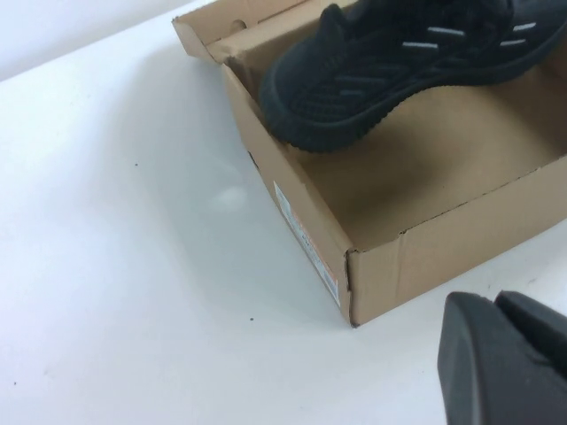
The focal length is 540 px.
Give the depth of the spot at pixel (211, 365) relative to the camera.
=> 437 mm
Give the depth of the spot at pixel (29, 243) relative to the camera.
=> 532 mm
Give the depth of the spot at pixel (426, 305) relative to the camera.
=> 436 mm
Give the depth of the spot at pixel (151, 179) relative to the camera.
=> 551 mm
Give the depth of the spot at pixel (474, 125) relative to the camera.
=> 522 mm
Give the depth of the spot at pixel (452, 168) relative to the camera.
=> 500 mm
